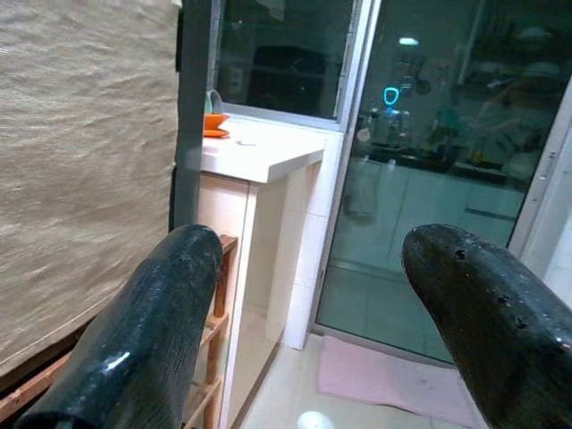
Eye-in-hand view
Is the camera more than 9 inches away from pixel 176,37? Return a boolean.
True

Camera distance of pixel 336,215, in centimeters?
125.1 centimeters

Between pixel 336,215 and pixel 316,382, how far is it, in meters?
0.554 meters

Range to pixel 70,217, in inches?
13.3 inches

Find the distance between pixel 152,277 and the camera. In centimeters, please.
6.8 centimeters

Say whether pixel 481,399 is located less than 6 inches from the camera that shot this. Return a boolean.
True

